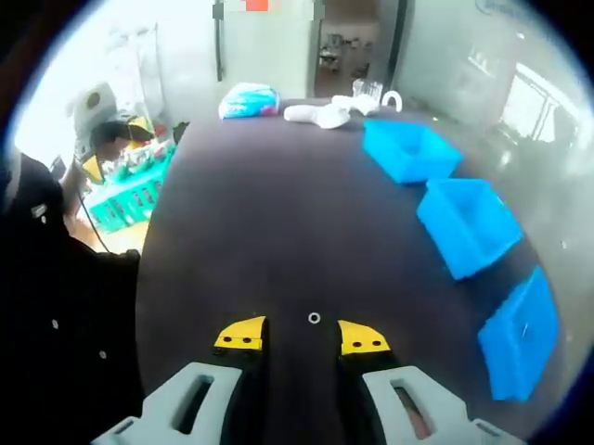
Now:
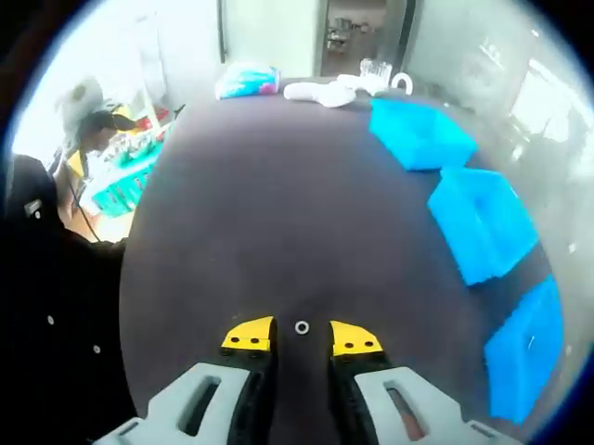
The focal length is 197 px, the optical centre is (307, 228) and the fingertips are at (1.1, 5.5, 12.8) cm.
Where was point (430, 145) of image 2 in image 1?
[418, 159]
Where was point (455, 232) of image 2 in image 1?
[442, 235]
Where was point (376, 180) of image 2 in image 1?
[370, 194]
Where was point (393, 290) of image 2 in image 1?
[387, 288]
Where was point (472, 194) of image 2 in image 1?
[457, 201]
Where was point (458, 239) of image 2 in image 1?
[444, 241]
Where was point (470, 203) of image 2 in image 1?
[455, 209]
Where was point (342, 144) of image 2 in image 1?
[339, 162]
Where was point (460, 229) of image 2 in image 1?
[447, 232]
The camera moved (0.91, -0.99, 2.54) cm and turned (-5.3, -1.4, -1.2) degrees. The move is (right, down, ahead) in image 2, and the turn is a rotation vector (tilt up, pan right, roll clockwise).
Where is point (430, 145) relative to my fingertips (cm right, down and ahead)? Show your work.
Same point in image 1: (418, 159)
Lens distortion: too large to triangulate
Depth ~ 19.0 cm
Right of the camera ~ 15.0 cm
Down from the camera ~ -10.2 cm
From the fingertips = (right, down, depth) - fingertips = (15.0, -10.2, 19.0) - (1.1, 5.5, 12.8) = (13.9, -15.7, 6.2) cm
Is that point where the fingertips would close? no
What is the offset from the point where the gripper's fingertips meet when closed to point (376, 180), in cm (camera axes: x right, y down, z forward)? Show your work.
Same point in image 1: (370, 194)
Lens distortion: small
With the camera's turn undone = (370, 194) rotated by (5.3, 1.4, 1.2) degrees = (378, 176)
Shift in y = 176 - 180 = -4 px, too small to triangulate
Depth ~ 21.1 cm
Right of the camera ~ 7.9 cm
Down from the camera ~ -5.6 cm
From the fingertips = (right, down, depth) - fingertips = (7.9, -5.6, 21.1) - (1.1, 5.5, 12.8) = (6.8, -11.1, 8.3) cm
Is that point where the fingertips would close? no
